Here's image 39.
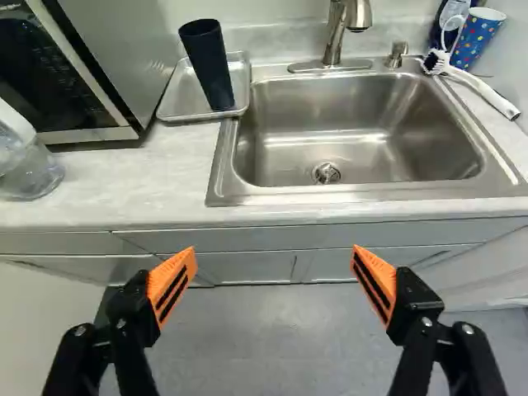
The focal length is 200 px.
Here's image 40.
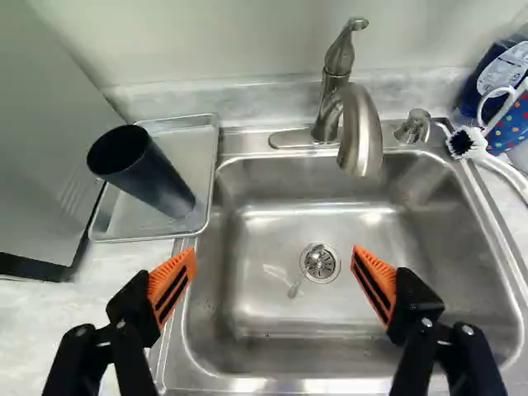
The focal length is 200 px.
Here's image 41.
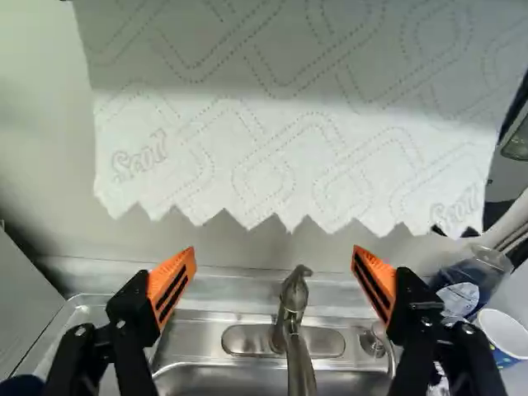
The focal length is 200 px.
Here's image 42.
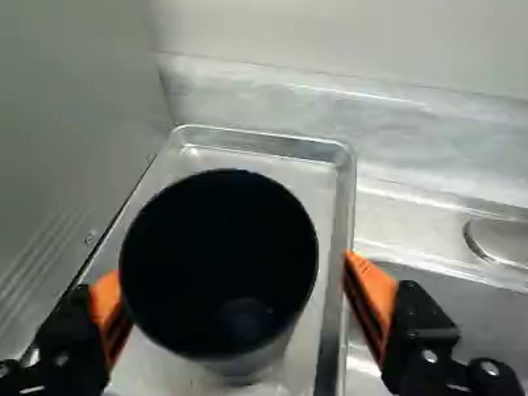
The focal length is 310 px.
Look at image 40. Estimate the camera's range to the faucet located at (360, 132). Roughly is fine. 216 mm.
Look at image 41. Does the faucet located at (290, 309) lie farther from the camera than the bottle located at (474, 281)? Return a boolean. False
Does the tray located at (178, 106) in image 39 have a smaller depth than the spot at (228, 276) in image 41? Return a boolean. False
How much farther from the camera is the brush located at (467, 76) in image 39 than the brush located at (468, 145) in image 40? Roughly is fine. 121 mm.
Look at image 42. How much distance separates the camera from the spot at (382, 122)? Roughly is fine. 357 mm.
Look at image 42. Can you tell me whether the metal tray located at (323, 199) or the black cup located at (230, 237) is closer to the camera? The black cup.
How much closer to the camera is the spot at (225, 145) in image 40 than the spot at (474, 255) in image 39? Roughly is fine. 100 mm.
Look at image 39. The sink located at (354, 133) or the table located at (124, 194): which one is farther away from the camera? The sink.
